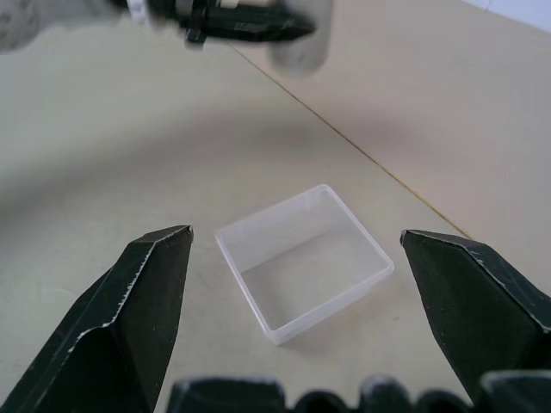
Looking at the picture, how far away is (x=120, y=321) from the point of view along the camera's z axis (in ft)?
0.196

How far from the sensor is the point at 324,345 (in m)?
0.210

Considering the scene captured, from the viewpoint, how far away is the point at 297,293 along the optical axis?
0.235 m

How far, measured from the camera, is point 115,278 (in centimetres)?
6.6

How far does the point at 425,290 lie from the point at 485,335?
2.3 cm

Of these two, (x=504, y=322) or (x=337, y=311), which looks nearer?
(x=504, y=322)

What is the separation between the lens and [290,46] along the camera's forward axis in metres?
0.258

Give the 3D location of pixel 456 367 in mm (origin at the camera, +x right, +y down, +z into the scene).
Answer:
(43, 37, 77)

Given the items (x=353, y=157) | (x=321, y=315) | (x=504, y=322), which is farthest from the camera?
(x=353, y=157)

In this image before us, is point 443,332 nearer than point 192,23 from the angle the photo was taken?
Yes

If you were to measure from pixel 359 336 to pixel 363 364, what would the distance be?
0.054ft

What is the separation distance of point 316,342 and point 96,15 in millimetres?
281

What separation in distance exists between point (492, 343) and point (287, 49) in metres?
0.247

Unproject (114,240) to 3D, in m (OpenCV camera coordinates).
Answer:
(-0.126, 0.027, 0.277)

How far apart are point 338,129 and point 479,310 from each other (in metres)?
0.303

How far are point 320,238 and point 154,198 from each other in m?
0.152

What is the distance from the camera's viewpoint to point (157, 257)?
0.247 feet

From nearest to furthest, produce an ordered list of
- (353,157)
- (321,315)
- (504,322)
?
(504,322) < (321,315) < (353,157)

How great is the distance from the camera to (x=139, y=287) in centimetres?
6.6

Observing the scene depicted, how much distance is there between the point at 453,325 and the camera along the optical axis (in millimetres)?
78

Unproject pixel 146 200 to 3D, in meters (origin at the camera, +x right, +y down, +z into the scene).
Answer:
(-0.109, -0.006, 0.303)

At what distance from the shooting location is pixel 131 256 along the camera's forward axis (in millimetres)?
72
